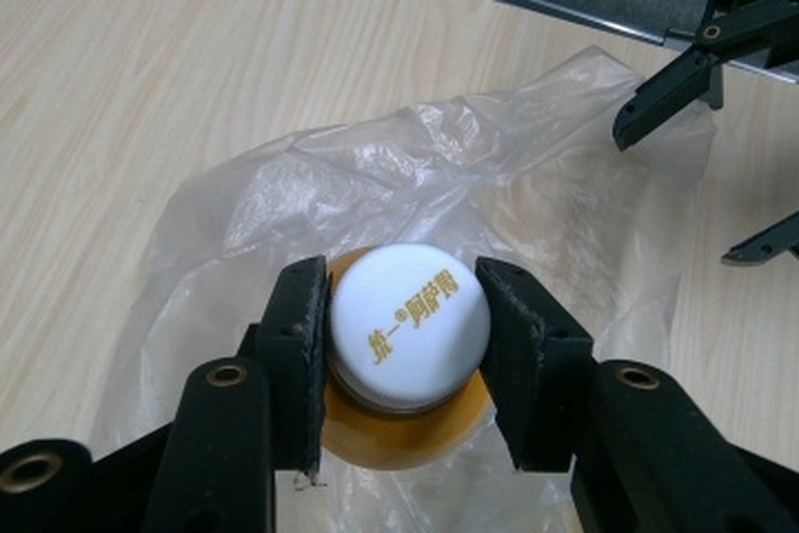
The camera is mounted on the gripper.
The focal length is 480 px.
Would the bottle at pixel (x=407, y=396) have a smaller row number than the white cap at pixel (x=409, y=312) in an image array where row 0 is the top?
No

Pushing a blind up over this picture from the bottom, which disappears first: the white cap at pixel (x=409, y=312) or the bottle at pixel (x=407, y=396)?
The bottle

